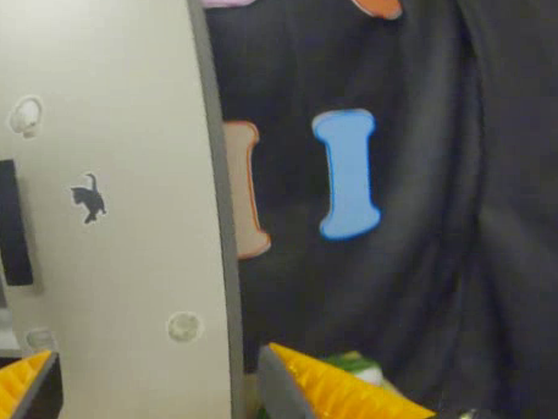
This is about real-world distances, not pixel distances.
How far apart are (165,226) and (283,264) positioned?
19.98 inches

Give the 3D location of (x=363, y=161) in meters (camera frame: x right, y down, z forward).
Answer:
(0.196, -0.118, 0.879)

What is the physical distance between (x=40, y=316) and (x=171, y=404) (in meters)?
0.216

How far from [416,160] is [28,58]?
848 millimetres

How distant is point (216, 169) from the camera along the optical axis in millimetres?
404

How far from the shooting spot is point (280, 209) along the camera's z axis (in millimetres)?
840

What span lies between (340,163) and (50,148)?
63.4 cm

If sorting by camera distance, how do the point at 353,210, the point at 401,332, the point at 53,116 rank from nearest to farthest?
the point at 53,116
the point at 353,210
the point at 401,332

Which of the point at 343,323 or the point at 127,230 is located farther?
the point at 343,323

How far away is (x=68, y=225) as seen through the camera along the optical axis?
1.199 feet

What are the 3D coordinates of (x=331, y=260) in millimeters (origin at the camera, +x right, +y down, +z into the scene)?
(127, 133, 908)

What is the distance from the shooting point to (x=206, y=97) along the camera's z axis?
1.281ft

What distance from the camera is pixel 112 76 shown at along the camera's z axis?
1.176 feet

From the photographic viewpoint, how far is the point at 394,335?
3.378 feet

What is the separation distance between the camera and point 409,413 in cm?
10.3

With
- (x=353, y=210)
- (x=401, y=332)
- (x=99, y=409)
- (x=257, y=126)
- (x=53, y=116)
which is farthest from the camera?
(x=401, y=332)

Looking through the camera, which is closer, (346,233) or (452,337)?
(346,233)

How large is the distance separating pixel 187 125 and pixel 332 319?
0.733 metres

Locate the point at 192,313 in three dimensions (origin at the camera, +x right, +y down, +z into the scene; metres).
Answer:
(-0.093, 0.134, 0.423)

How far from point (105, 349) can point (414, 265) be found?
2.661 feet

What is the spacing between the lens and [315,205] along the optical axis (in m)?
0.864

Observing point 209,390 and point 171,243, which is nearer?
point 171,243

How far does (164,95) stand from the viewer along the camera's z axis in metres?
0.377
